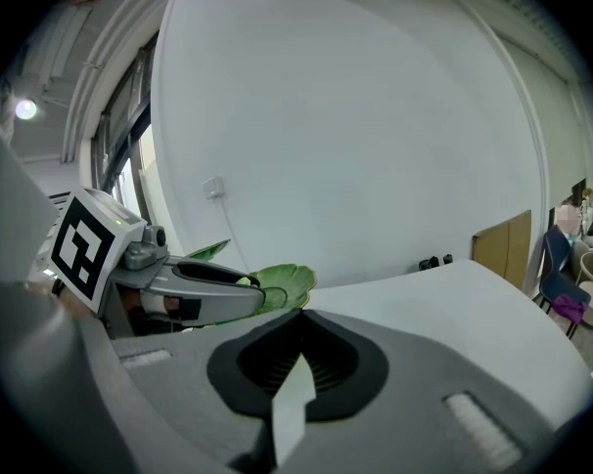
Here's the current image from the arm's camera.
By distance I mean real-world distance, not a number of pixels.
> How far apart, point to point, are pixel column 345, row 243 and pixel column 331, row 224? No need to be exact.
About 9 cm.
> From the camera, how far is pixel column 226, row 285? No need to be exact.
About 12 cm.
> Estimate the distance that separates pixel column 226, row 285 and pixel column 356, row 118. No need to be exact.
About 62 cm apart.
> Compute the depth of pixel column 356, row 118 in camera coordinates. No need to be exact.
Close to 42 cm.
